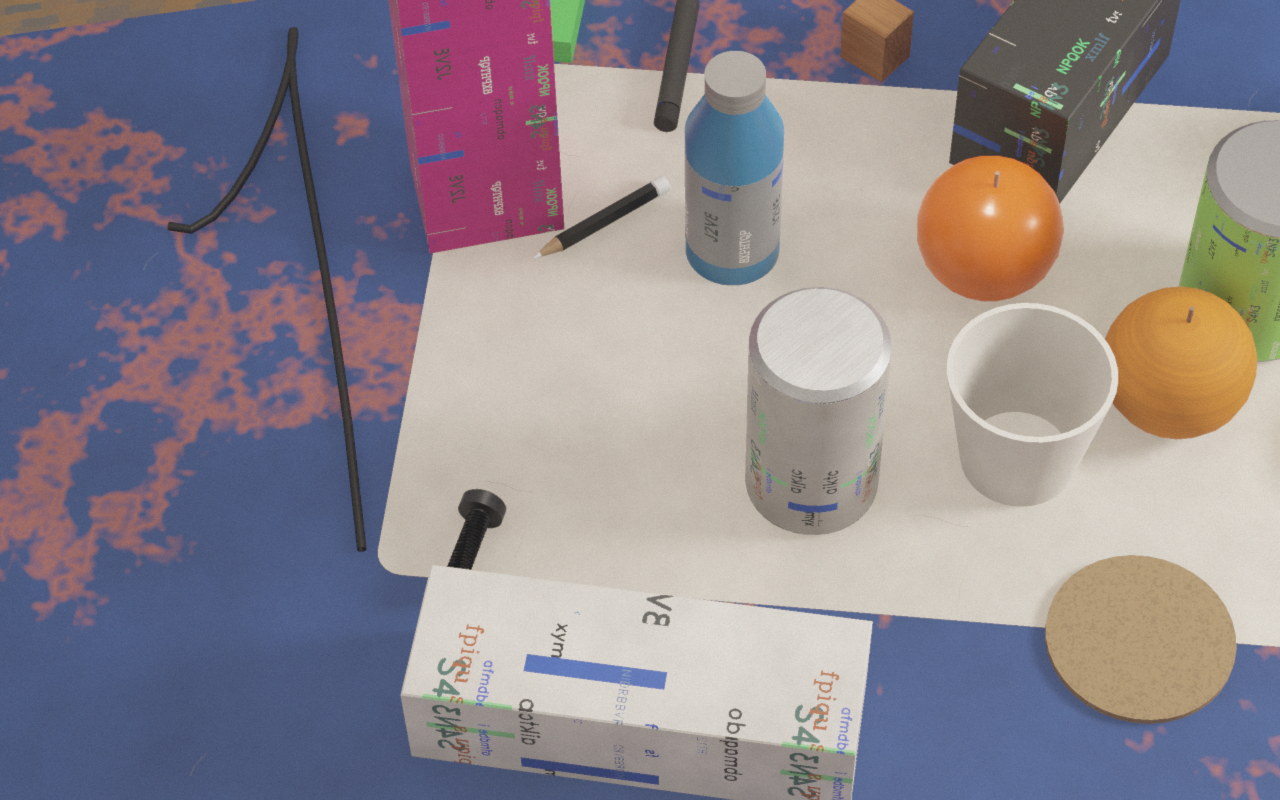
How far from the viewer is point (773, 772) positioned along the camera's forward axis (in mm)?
1252

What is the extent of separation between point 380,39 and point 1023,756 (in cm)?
55.5

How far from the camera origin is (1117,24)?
1447 mm

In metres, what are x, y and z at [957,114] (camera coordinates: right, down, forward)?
(0.167, -0.150, 1.460)

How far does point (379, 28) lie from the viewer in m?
1.558

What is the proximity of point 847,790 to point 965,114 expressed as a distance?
391 millimetres

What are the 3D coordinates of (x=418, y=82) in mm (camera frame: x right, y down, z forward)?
(-108, -155, 1355)

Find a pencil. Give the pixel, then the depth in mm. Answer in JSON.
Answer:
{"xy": [606, 216], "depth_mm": 1467}

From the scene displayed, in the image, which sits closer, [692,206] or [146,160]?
[692,206]

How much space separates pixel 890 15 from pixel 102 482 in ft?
1.608

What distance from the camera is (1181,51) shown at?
1538 mm

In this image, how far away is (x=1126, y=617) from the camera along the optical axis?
1.328m

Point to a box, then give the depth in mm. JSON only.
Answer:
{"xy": [635, 687], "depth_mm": 1248}

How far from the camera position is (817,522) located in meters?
1.348

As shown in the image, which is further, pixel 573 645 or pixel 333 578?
pixel 333 578

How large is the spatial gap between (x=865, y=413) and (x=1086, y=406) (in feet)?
0.446

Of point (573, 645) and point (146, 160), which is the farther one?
point (146, 160)

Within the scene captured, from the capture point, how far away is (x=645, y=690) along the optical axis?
1.247 metres

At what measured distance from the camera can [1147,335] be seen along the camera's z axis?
4.421 feet
